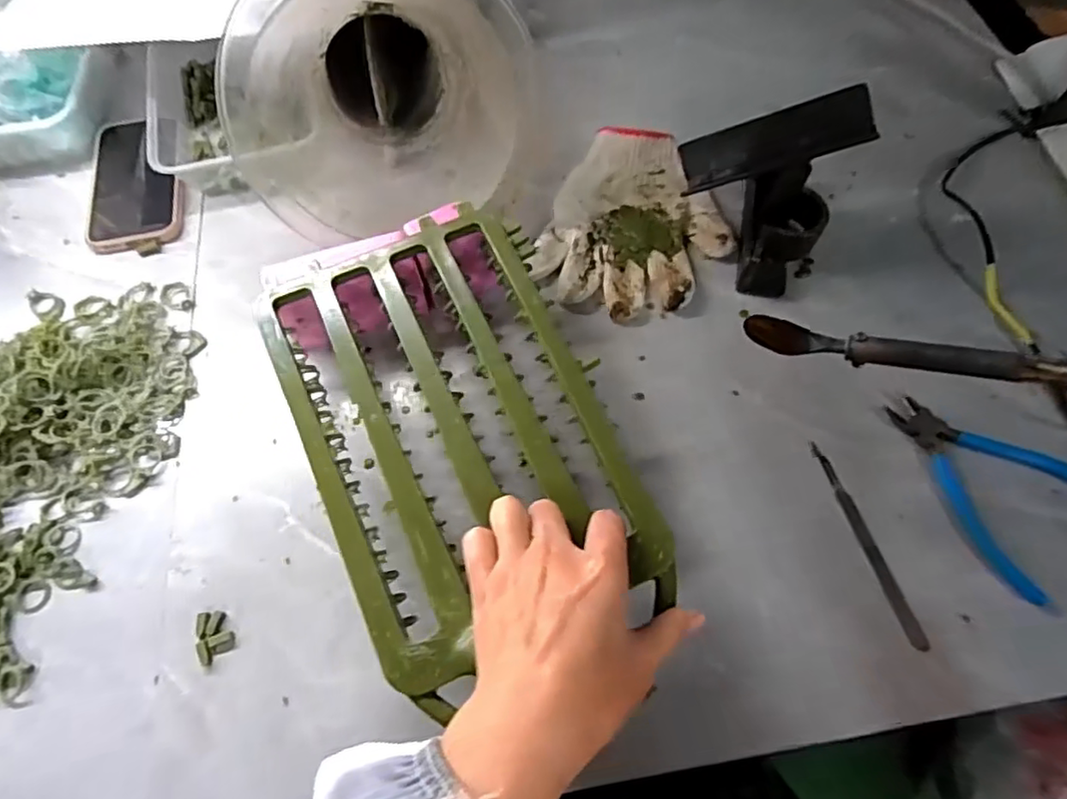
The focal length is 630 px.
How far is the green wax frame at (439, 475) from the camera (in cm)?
39.6
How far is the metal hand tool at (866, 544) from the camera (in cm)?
42.3
